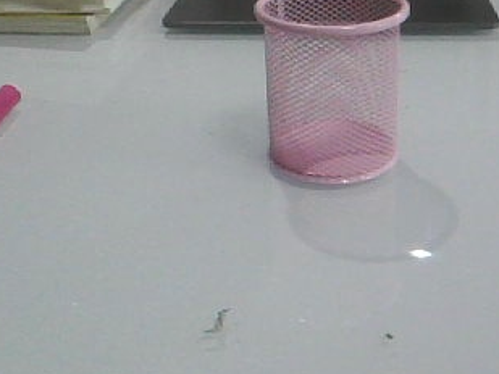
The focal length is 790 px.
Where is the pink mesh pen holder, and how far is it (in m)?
(335, 49), 0.429 m
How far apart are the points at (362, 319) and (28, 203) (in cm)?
21.3
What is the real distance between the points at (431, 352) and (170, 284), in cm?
13.0
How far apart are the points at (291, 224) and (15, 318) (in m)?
0.145
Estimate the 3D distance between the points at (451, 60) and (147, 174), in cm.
28.4
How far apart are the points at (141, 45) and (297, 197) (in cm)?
28.8
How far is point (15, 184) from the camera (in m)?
0.472
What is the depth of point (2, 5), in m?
0.716
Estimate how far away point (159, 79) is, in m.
0.619
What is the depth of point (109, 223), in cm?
43.3
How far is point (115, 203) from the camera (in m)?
0.450
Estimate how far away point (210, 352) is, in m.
0.340
